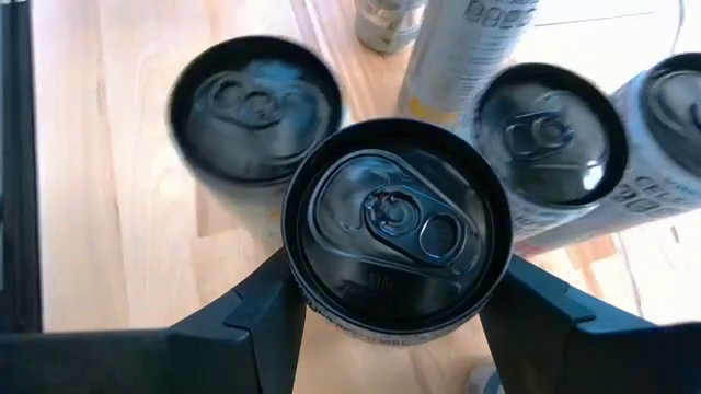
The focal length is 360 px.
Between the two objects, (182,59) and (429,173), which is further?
(182,59)

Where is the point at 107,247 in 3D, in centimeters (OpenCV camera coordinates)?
(-17.1, 3.5, 24.2)

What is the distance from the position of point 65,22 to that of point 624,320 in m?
0.415

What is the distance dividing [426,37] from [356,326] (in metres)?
0.180

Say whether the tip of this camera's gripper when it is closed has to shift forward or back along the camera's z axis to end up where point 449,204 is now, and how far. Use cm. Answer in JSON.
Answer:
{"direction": "back", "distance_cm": 2.4}

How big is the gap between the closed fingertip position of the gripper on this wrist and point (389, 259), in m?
0.028

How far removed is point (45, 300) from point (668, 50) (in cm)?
55.8

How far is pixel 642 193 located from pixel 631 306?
16.9cm

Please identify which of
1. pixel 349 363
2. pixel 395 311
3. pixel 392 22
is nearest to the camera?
pixel 395 311

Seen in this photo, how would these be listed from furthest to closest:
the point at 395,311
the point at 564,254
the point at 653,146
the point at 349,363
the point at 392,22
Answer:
the point at 392,22, the point at 564,254, the point at 349,363, the point at 653,146, the point at 395,311

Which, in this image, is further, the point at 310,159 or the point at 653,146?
the point at 653,146

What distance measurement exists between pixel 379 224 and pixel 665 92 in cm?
12.4

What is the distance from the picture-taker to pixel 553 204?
112mm

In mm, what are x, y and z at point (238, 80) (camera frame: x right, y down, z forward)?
(-37, -36, 111)

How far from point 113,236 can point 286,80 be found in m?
0.207

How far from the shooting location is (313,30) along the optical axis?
316 mm

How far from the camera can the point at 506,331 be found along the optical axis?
8.0 centimetres

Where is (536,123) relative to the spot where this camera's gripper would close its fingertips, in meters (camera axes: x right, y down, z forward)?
(0.049, -0.043, 0.009)

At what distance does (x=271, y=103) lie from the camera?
0.111 metres

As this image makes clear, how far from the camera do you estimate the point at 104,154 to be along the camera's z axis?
26.3 cm

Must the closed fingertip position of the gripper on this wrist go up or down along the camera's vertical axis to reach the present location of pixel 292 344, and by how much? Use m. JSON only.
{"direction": "down", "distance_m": 0.017}

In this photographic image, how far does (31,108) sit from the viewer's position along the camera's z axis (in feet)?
0.887

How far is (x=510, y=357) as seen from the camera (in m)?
0.079

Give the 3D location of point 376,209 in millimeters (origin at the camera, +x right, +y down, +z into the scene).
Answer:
(5, 3, 84)

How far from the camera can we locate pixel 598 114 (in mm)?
122

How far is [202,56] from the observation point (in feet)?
0.362

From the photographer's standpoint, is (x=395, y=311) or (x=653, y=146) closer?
(x=395, y=311)
